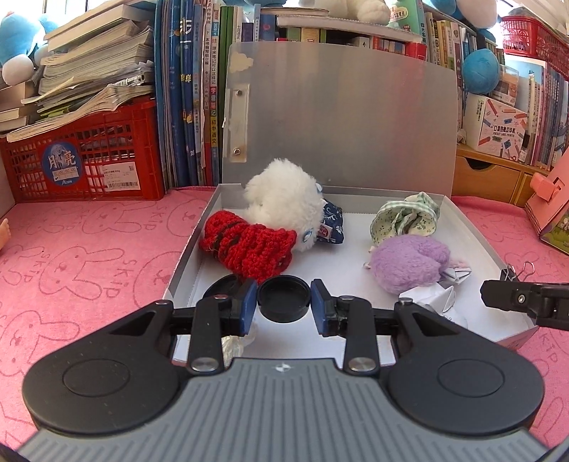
In this image, which is closer: point (395, 75) or point (388, 330)?
Point (388, 330), I think.
Is point (267, 309) more in the foreground than point (455, 369)? (yes/no)
no
what is distance of point (312, 31) to the camera
Its depth is about 28.1 cm.
Depth to point (369, 4), please.
Looks like 26.6 cm.
If I drew a straight line from point (369, 4) to point (395, 75), how long would it be?
It's about 12.2 cm.
What's the depth of point (393, 324) in this frame?
The depth is 9.0 cm.
Find the real distance, not the image one, between point (388, 330) and point (393, 324).
Straight line: 0.3 cm.
What's the straight distance from point (312, 31) over to point (267, 309)?
Looks like 33.3 cm.
